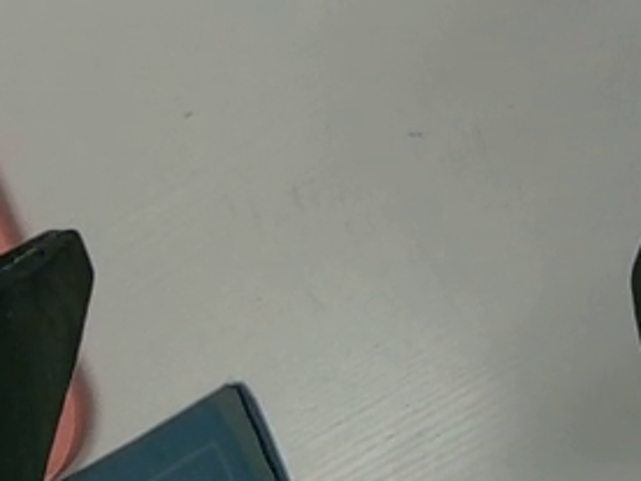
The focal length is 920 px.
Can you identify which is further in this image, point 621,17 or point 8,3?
point 8,3

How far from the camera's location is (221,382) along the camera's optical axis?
449 millimetres

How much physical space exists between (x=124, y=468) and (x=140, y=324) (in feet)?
0.22

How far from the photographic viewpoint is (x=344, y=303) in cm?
44.0

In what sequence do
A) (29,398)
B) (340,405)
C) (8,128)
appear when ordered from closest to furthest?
(29,398) < (340,405) < (8,128)

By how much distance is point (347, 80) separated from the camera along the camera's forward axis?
0.46 meters

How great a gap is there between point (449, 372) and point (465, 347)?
1.4 centimetres

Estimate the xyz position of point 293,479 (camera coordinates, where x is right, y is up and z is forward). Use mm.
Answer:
(-12, -107, 432)

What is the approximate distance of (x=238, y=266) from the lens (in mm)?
457

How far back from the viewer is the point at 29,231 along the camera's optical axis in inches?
19.42

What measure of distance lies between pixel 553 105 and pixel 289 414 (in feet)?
0.62

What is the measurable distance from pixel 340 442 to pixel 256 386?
0.156ft

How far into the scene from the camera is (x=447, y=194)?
1.427ft

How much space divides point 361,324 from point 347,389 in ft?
0.10

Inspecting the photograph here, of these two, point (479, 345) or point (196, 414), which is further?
point (196, 414)

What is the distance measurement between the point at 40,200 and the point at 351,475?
0.713 ft

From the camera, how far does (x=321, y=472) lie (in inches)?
16.91

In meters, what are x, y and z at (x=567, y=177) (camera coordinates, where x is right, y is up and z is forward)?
(0.115, 0.029, 0.421)

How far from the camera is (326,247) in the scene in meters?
0.45

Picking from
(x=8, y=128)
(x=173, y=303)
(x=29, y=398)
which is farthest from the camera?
(x=8, y=128)

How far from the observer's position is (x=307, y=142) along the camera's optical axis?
45.9 centimetres

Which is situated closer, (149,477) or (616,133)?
(616,133)

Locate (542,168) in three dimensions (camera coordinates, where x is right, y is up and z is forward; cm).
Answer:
(10.4, 3.4, 42.4)
